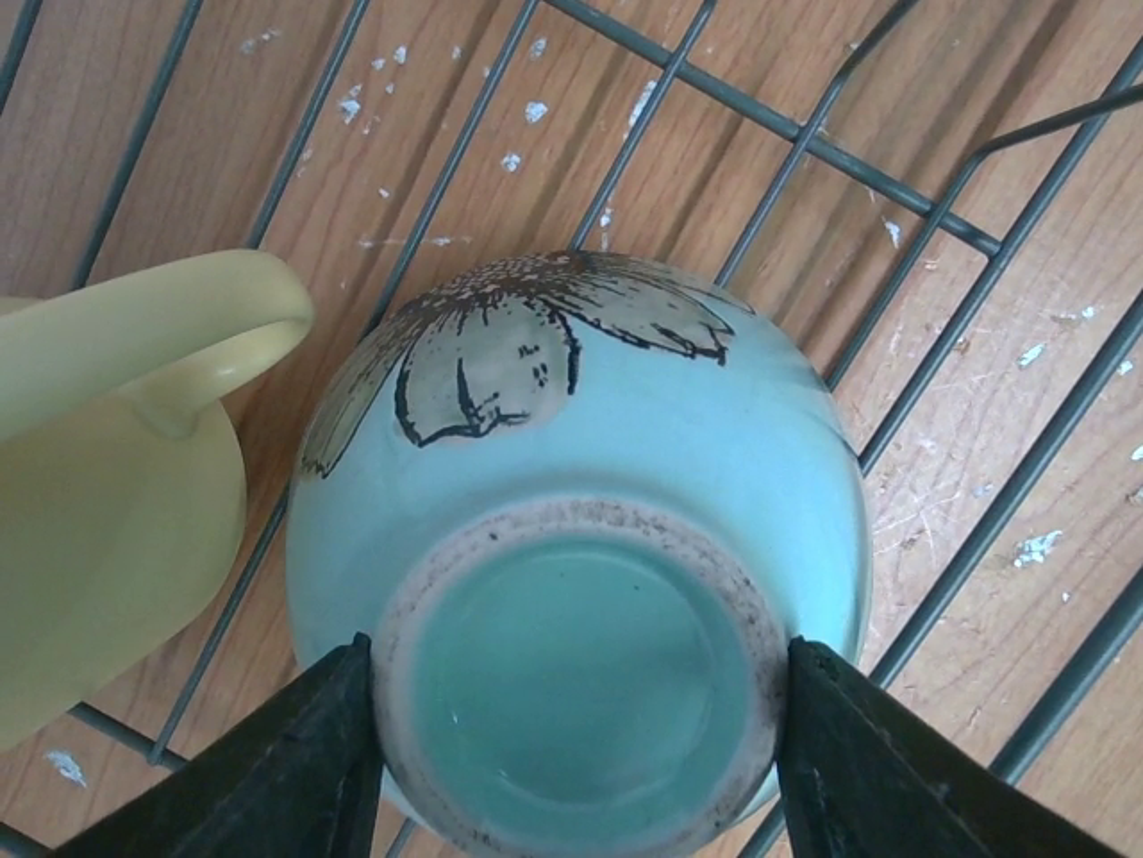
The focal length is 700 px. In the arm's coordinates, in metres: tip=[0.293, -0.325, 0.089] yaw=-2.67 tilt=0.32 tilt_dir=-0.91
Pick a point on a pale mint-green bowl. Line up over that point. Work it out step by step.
Pale mint-green bowl: at (577, 499)
Spot straight below the gripper: (575, 687)
Error right in the picture: about 0.001 m
Error up in the picture: about 0.028 m
Picture right, in the arm's axes = (cos(yaw), sin(yaw)) = (cos(-2.67), sin(-2.67)) = (-0.891, -0.454)
Picture up, in the arm's axes = (-sin(yaw), cos(yaw)) = (0.454, -0.891)
Move = error right * picture right + error up * picture up = 0.001 * (-0.891, -0.454) + 0.028 * (0.454, -0.891) = (0.012, -0.025) m
New position = tip + move = (0.293, -0.325) + (0.012, -0.025) = (0.305, -0.350) m
Length of the move = sqrt(0.012^2 + (-0.025)^2) = 0.028 m
Already lined up (within 0.02 m)? 0.028 >= 0.02, so no
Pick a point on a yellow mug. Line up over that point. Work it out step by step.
Yellow mug: at (120, 456)
Spot straight below the gripper: (575, 687)
Error right in the picture: about -0.080 m
Error up in the picture: about 0.027 m
Picture right, in the arm's axes = (cos(yaw), sin(yaw)) = (cos(-2.67), sin(-2.67)) = (-0.891, -0.454)
Picture up, in the arm's axes = (-sin(yaw), cos(yaw)) = (0.454, -0.891)
Move = error right * picture right + error up * picture up = -0.080 * (-0.891, -0.454) + 0.027 * (0.454, -0.891) = (0.084, 0.012) m
New position = tip + move = (0.293, -0.325) + (0.084, 0.012) = (0.377, -0.313) m
Length of the move = sqrt(0.084^2 + 0.012^2) = 0.085 m
Already lined up (within 0.02 m)? 0.085 >= 0.02, so no
